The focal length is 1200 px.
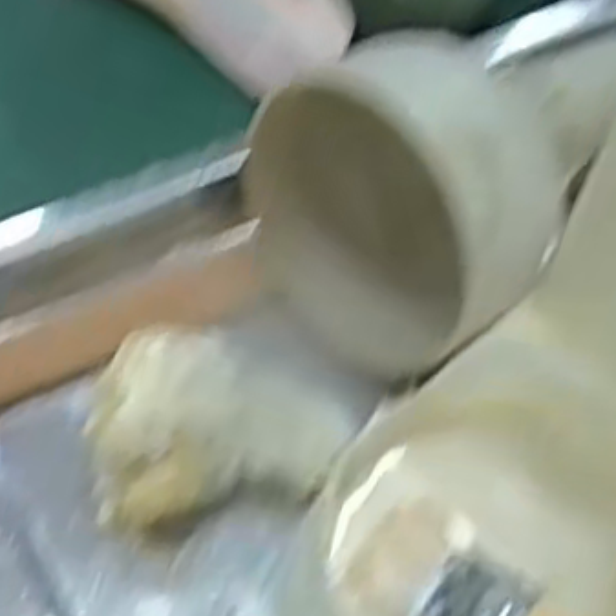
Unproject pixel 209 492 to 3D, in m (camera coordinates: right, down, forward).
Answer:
(-0.029, 0.053, 0.344)

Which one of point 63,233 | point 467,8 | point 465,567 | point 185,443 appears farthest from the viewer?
point 467,8

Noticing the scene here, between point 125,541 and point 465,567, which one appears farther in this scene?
point 125,541

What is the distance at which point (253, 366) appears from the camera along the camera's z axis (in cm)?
36.1

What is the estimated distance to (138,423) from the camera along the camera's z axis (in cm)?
34.2

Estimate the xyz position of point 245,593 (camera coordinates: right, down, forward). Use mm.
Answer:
(-18, 84, 347)

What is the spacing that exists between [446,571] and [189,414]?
3.59 inches

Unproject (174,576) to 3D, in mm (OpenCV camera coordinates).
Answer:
(-40, 81, 353)

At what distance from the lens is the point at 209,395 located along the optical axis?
349mm

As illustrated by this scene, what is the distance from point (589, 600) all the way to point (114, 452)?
137 mm

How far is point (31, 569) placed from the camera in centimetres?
35.4

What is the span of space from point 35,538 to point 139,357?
0.218 feet

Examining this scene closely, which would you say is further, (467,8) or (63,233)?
(467,8)

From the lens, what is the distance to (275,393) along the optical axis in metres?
0.359

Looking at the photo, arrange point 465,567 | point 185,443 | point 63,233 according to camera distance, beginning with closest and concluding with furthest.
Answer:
point 465,567
point 185,443
point 63,233

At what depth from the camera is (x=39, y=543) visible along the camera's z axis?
359 millimetres

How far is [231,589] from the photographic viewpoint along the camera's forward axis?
34.9 centimetres

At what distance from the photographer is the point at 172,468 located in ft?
1.124

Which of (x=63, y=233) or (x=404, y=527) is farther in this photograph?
(x=63, y=233)

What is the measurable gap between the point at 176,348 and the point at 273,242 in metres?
0.053

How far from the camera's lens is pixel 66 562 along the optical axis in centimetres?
35.6

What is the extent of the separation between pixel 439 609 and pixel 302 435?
81mm
